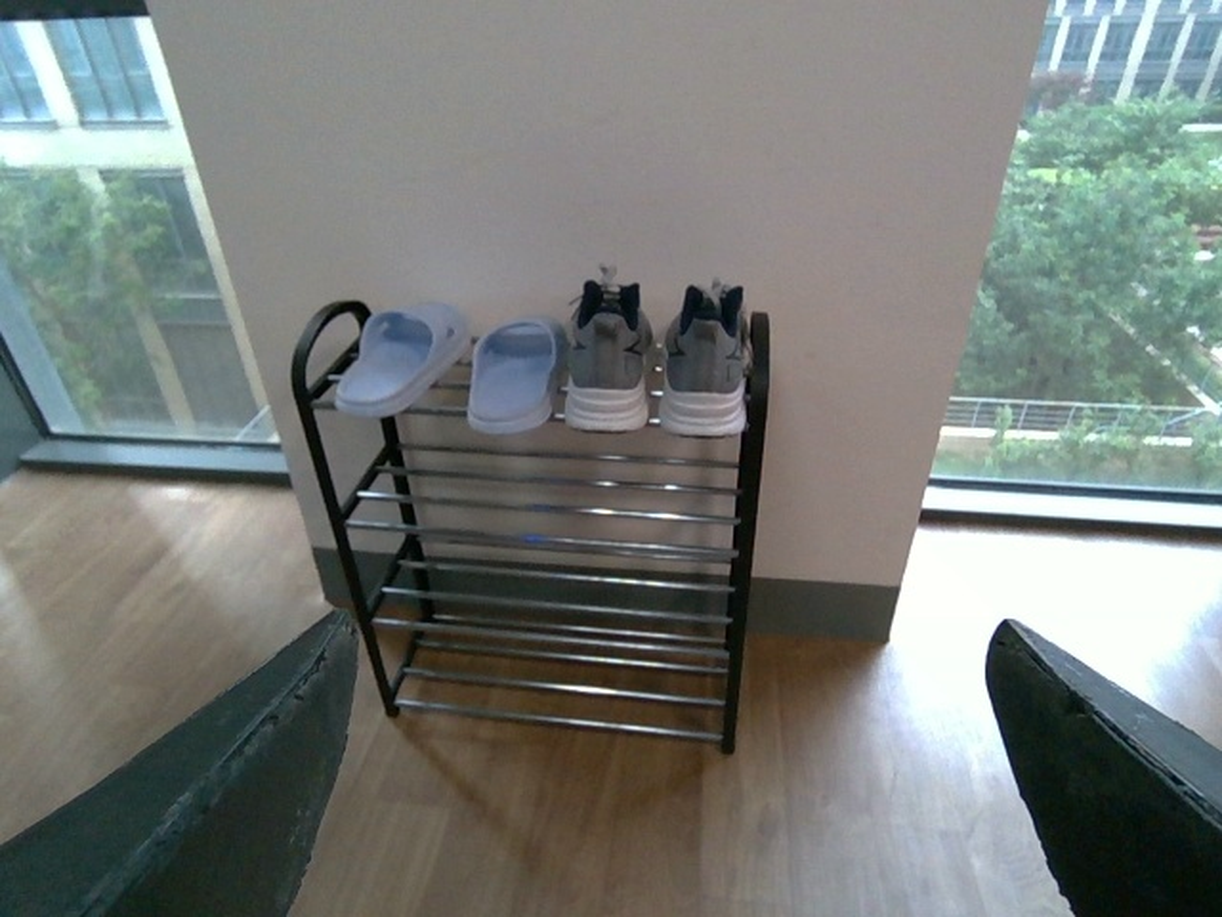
length the sneaker at (707,339) please
No need to be exact. Don't use digits.
=> one hundred twenty-eight millimetres
How far does the sneaker at (707,339) lie from the point of view of this shot? No need to be exact. Don't use digits.
=> six hundred eighty-one millimetres
The sneaker at (707,339): how wide? No need to be exact. Don't use digits.
=> seventy-three millimetres
